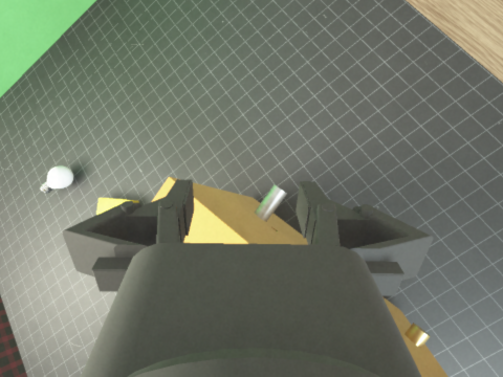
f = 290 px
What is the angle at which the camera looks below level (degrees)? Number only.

73

